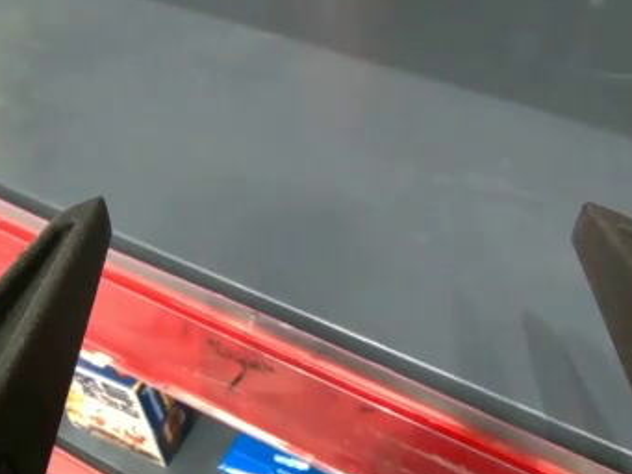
Q: Work out how far the grey shelf seen at (455,182) is from the camera's viewpoint. (Unit: cm) Format: JSON
A: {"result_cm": 24.3}
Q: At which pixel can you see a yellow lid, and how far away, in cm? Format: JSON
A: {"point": null, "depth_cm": null}
Q: Camera distance of the point at (301,34) in cm? Format: JSON
A: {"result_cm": 30.7}
